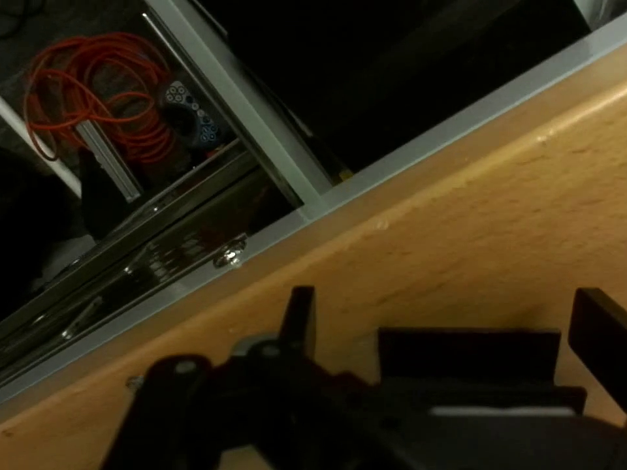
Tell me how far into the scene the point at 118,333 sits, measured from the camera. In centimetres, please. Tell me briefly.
Measured from the camera, the point at 118,333 is 28.7 centimetres away.
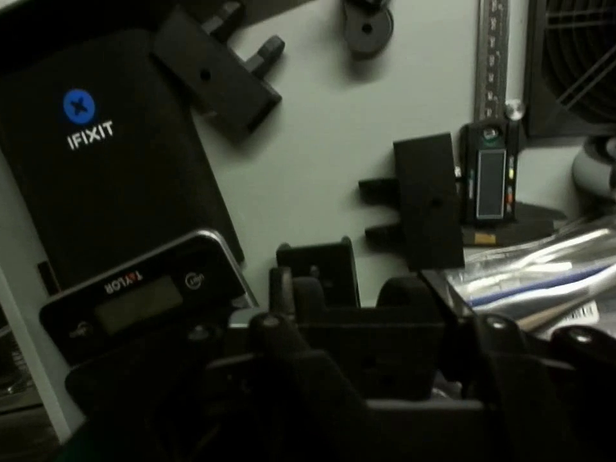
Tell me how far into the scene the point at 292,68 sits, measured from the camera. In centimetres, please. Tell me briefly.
Measured from the camera, the point at 292,68 is 30.3 centimetres away.
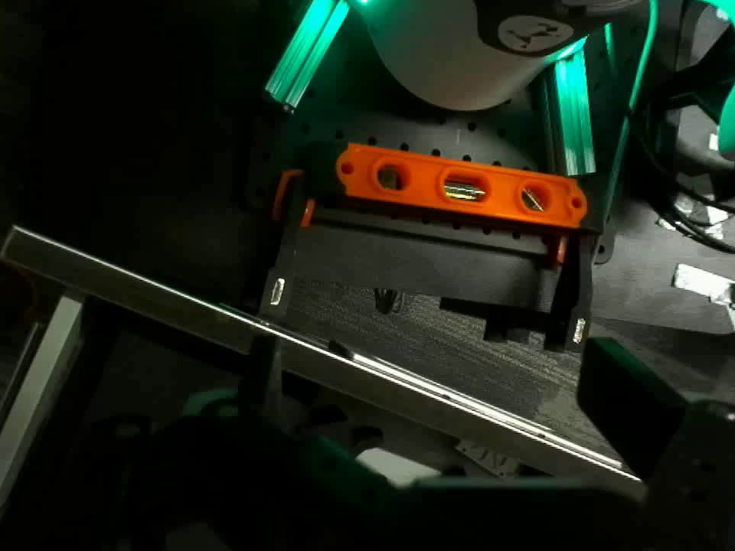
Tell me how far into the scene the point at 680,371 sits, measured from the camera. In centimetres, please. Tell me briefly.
Measured from the camera, the point at 680,371 is 151.4 centimetres away.
